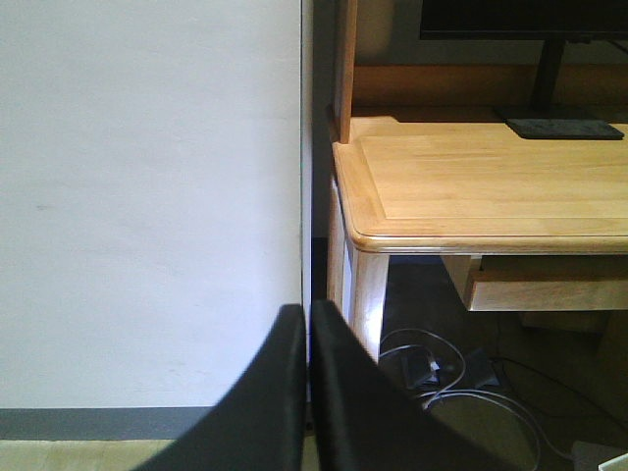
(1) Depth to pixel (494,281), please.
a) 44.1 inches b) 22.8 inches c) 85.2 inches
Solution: b) 22.8 inches
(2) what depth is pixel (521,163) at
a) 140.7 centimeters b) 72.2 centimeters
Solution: b) 72.2 centimeters
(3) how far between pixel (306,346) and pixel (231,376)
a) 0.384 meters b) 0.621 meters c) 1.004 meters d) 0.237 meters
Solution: c) 1.004 meters
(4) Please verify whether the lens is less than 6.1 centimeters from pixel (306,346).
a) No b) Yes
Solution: a) No
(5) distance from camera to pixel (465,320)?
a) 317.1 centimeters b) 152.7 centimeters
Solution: b) 152.7 centimeters
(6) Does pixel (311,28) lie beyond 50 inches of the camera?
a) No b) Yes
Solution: a) No
